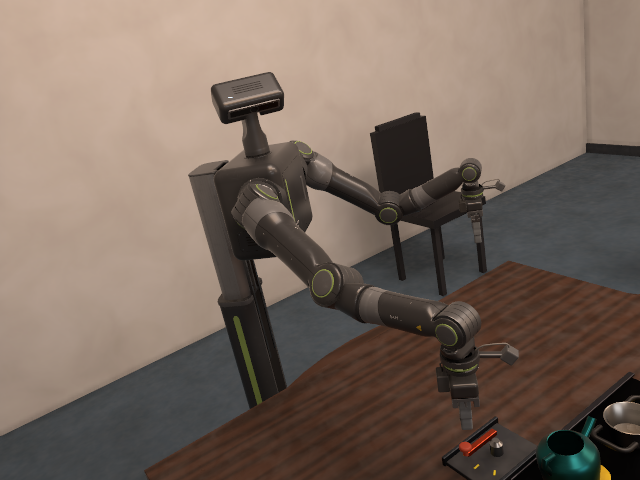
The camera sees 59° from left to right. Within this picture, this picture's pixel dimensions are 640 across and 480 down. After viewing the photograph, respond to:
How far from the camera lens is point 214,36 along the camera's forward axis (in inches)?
123.89

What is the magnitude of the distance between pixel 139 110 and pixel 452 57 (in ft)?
7.774

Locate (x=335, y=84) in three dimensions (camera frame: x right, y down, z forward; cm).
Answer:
(10.0, -100.7, 365.6)

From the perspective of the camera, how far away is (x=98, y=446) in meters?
2.693

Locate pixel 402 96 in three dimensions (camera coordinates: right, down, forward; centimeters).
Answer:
(58.3, -101.4, 399.0)

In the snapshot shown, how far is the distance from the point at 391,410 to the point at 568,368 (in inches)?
17.48

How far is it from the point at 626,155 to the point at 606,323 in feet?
13.787

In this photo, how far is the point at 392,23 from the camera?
150.22 inches

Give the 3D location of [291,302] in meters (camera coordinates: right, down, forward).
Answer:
(-0.186, 0.409, 3.694)

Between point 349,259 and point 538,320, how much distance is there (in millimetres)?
2459

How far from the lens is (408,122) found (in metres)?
3.456

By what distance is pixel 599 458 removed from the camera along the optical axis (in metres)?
1.017

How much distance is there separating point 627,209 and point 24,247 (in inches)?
151.84

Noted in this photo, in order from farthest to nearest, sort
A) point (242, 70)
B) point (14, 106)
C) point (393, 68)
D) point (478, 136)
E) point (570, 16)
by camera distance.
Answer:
point (570, 16) > point (478, 136) > point (393, 68) > point (242, 70) > point (14, 106)

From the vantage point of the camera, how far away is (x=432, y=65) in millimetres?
4090

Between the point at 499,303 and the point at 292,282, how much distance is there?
86.14 inches

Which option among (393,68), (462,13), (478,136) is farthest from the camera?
(478,136)

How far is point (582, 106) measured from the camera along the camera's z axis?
5218 mm

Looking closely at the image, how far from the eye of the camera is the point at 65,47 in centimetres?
274.4

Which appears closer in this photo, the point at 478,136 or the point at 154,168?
the point at 154,168

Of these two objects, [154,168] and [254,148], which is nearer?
[254,148]

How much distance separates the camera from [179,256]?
328.8 centimetres

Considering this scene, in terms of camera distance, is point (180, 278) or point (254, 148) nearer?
point (254, 148)
